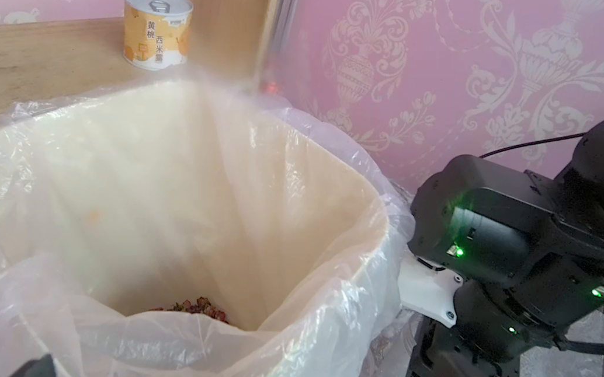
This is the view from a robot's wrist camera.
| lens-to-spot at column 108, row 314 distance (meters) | 0.183 |
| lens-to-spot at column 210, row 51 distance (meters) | 0.484 |
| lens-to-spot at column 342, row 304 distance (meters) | 0.187 |
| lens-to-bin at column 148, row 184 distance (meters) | 0.327 |
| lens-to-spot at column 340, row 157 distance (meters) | 0.283 |
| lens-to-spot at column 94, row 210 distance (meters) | 0.298 |
